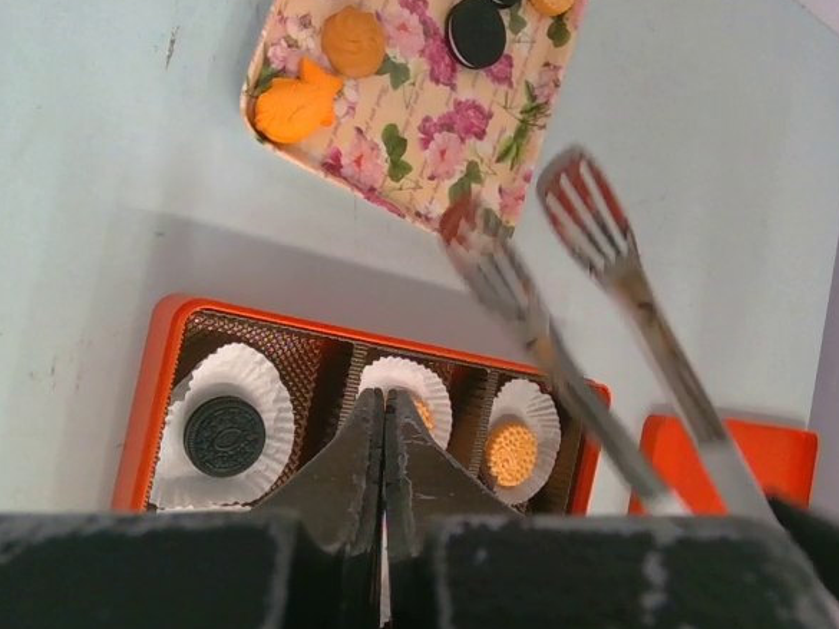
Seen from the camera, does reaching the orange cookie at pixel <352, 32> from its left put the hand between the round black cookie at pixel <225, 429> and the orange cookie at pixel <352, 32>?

Yes.

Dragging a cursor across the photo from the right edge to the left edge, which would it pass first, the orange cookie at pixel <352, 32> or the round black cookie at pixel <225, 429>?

The orange cookie.

